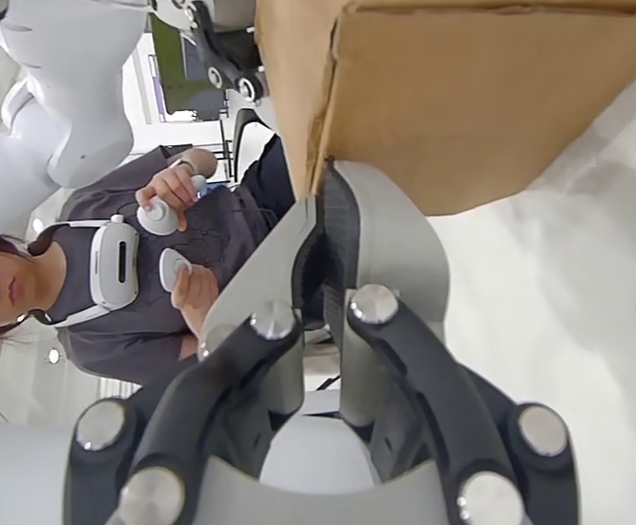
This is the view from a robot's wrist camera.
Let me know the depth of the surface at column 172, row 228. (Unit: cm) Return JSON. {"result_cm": 80.6}
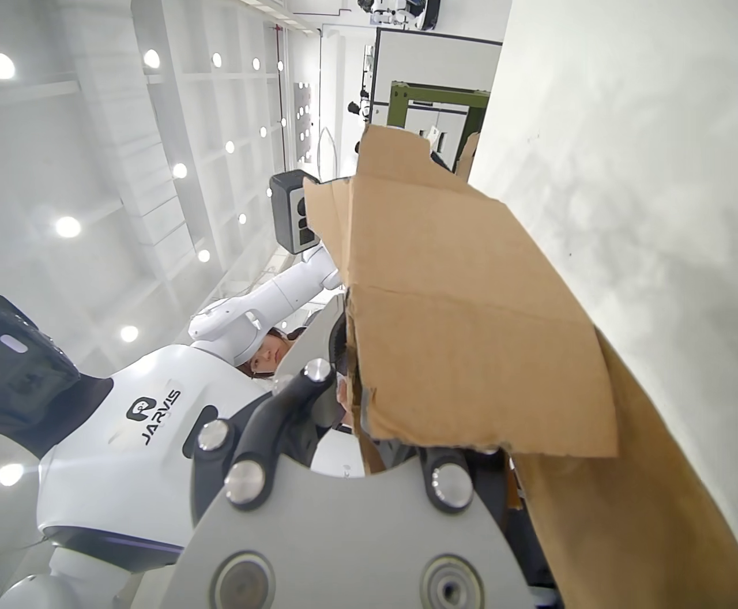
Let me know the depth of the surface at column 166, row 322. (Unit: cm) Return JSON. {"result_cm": 470.6}
